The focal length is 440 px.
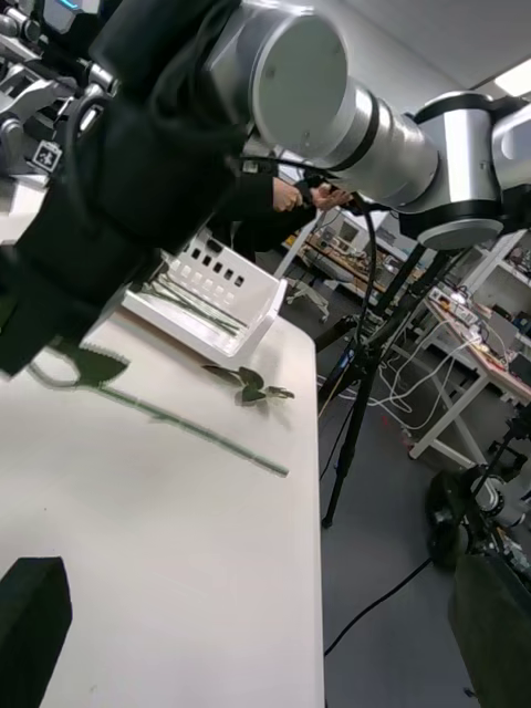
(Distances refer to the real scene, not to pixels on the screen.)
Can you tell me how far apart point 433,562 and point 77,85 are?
2663 millimetres

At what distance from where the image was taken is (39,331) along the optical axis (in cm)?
24.4

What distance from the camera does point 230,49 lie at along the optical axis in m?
0.222

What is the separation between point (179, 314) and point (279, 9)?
0.549m

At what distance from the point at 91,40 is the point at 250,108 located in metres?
2.058

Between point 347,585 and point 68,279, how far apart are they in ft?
5.459

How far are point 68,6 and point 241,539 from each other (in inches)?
84.29

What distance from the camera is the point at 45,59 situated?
182.9 centimetres

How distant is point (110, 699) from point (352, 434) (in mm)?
1292

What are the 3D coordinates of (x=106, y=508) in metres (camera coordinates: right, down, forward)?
(-0.134, 0.132, 0.370)

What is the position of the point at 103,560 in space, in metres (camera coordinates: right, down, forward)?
(-0.123, 0.159, 0.331)

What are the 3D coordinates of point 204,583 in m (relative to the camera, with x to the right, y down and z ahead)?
(-0.050, 0.193, 0.362)

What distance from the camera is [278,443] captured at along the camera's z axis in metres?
0.599

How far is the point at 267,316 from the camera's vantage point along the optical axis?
0.638m

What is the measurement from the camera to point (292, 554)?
1.458ft

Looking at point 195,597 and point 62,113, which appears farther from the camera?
point 62,113

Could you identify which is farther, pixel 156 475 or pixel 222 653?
pixel 156 475

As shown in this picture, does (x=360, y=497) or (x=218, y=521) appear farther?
(x=360, y=497)

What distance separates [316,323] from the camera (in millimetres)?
4045

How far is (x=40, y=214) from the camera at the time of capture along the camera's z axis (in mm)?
243

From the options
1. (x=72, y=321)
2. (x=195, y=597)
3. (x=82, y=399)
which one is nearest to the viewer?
(x=72, y=321)

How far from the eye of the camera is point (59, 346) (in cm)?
26.0

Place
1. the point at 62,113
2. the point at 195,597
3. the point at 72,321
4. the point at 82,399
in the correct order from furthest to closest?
the point at 62,113 > the point at 82,399 > the point at 195,597 > the point at 72,321
